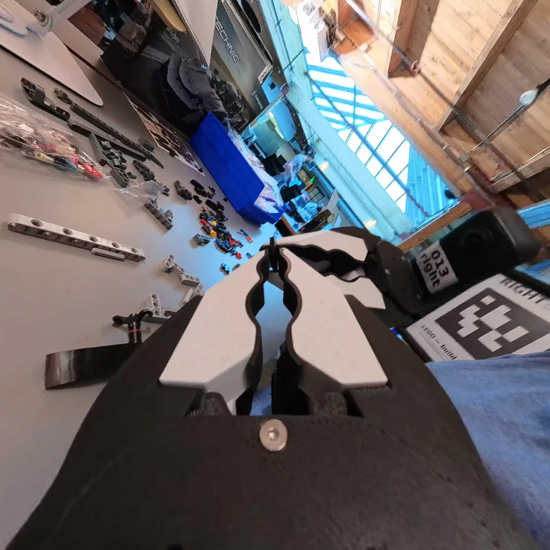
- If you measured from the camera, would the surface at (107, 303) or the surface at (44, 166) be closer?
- The surface at (107, 303) is closest.
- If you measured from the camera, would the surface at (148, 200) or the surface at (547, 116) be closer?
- The surface at (148, 200) is closest.
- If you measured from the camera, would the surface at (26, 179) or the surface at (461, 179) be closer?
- The surface at (26, 179) is closest.
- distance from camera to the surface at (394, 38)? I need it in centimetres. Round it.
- Depth: 318 cm.
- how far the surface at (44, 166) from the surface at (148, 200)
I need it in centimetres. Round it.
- It comes to 10 cm.
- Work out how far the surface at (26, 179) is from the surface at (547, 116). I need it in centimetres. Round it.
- Straight line: 421 cm.
